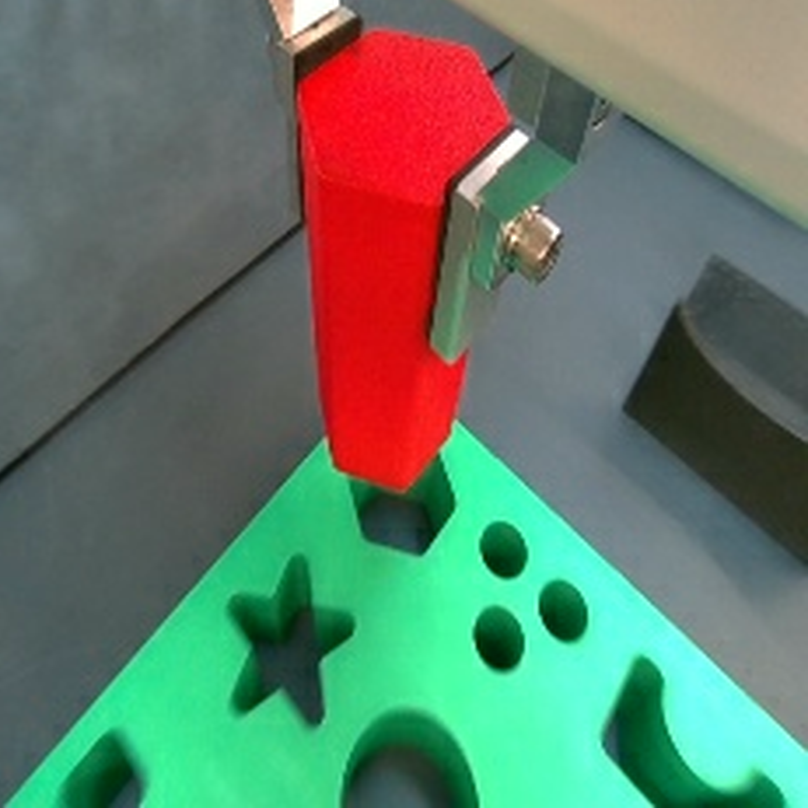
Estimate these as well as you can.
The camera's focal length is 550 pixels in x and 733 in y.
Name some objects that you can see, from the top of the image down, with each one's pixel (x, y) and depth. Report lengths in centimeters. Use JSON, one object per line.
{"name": "black curved block", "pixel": [725, 379], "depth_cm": 28.7}
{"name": "green shape sorting board", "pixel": [505, 652], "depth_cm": 24.5}

